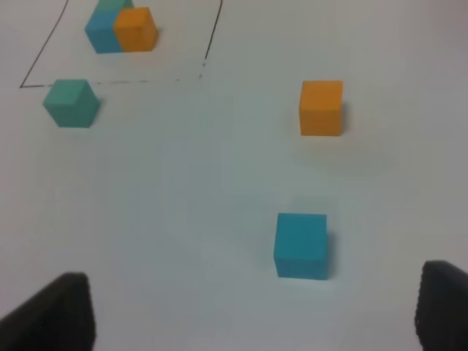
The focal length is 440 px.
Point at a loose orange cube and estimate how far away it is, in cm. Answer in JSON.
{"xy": [320, 108], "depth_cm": 43.3}
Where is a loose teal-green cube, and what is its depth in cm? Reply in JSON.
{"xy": [71, 102], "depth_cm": 51.1}
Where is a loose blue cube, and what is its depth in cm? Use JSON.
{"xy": [301, 245], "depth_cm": 35.3}
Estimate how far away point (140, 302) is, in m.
0.390
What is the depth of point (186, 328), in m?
0.368
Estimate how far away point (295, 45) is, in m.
0.566
